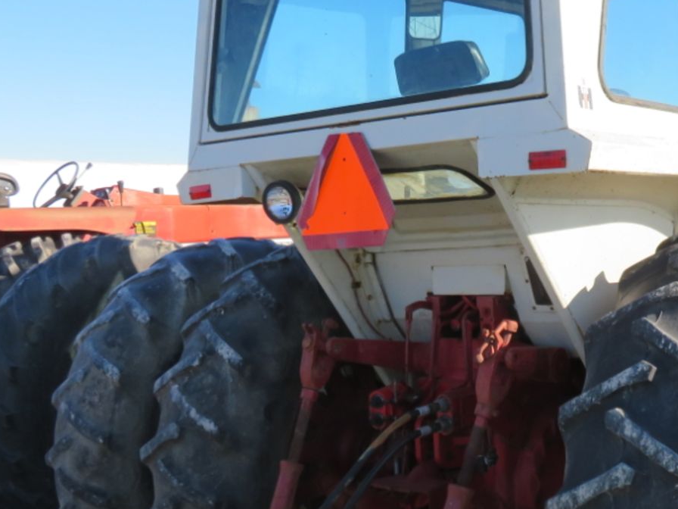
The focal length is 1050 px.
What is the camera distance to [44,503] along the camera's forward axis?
207 inches

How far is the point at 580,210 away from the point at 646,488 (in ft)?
2.68

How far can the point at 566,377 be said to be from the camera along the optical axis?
2.95m

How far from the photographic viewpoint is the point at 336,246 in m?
2.85

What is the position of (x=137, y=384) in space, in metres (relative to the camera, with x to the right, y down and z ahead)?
(-0.66, 0.43, 3.60)

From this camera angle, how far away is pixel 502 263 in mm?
2899

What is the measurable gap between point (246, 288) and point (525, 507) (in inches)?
43.0

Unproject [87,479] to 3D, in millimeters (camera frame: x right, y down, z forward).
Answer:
(-811, 737, 3563)

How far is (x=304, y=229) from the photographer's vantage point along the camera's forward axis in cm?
287

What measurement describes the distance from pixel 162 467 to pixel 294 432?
1.30ft

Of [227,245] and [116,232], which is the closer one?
[227,245]

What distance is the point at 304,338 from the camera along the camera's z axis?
321 centimetres

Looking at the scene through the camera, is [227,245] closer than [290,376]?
No

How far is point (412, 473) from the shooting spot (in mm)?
3050

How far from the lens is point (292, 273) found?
11.3ft

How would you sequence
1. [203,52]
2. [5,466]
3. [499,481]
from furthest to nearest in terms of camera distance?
1. [5,466]
2. [203,52]
3. [499,481]

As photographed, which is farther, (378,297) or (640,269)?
(378,297)

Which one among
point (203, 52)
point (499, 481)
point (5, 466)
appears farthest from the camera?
point (5, 466)

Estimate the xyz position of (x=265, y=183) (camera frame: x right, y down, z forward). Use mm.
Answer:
(-213, -209, 3193)

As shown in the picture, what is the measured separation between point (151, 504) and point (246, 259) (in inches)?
37.1

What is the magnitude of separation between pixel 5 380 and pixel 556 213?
3315 mm

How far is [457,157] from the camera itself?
269cm

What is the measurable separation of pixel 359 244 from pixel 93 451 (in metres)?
1.33
